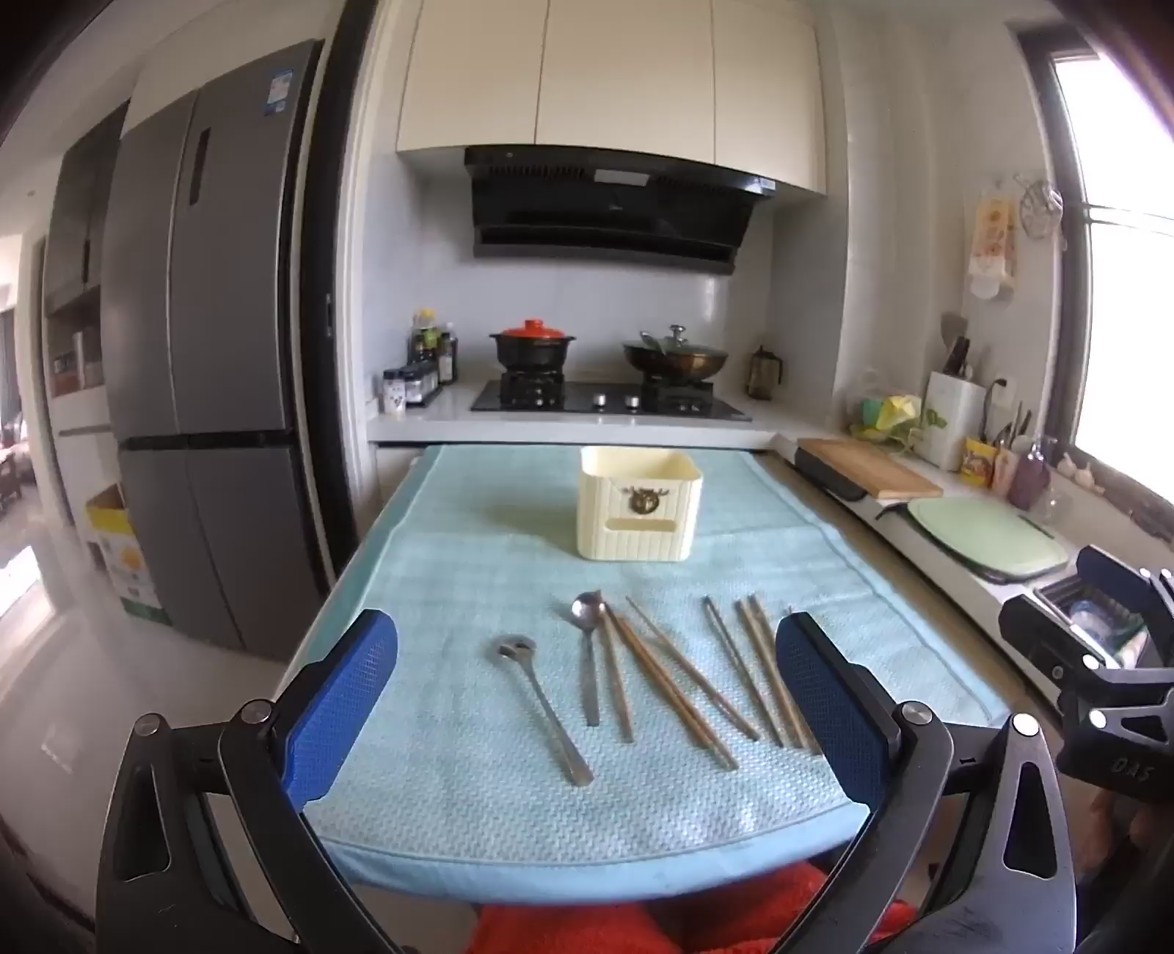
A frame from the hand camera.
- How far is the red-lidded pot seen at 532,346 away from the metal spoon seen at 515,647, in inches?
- 37.0 inches.
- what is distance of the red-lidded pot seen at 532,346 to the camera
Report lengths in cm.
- 120.9 centimetres.
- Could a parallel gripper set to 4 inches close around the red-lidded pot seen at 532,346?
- No.
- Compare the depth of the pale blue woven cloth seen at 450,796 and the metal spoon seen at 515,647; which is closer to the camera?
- The pale blue woven cloth.
